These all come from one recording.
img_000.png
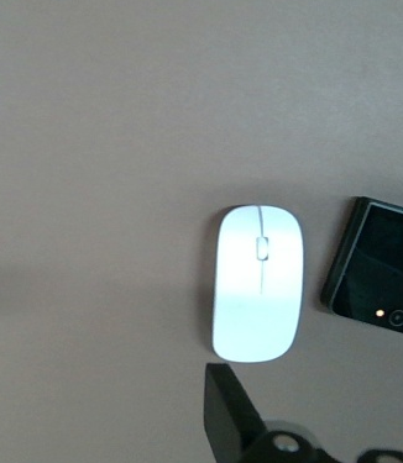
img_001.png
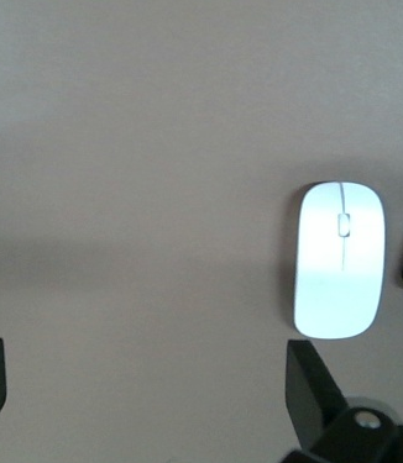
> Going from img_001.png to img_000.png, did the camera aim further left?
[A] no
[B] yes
A
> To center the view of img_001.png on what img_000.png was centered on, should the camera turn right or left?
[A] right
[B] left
A
